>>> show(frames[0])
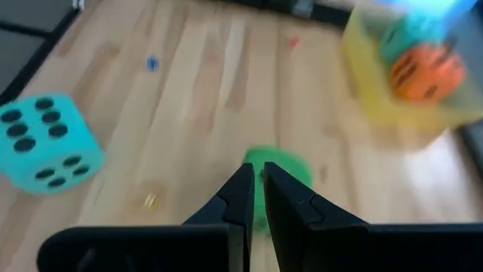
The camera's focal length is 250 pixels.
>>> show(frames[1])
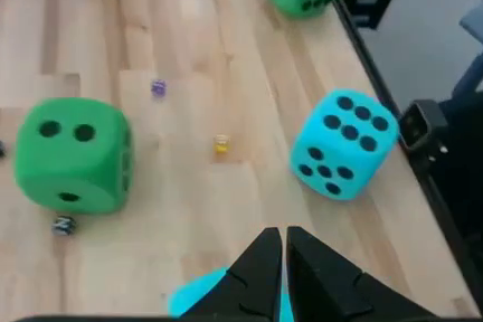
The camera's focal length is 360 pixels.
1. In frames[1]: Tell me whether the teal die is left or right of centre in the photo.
right
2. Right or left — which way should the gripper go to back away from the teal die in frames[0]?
right
